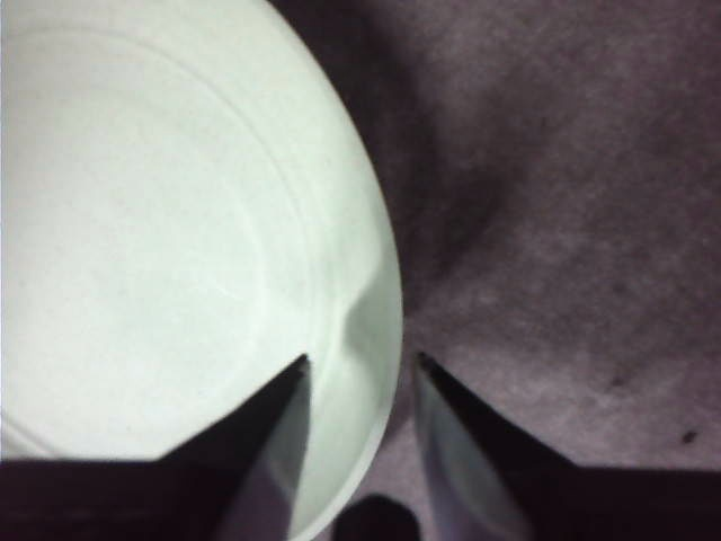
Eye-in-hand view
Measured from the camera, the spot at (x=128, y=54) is 13.1 cm away.
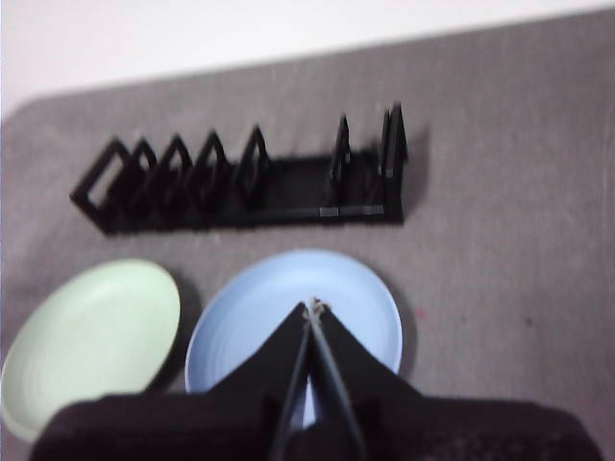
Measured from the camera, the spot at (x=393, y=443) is 5.3 cm away.
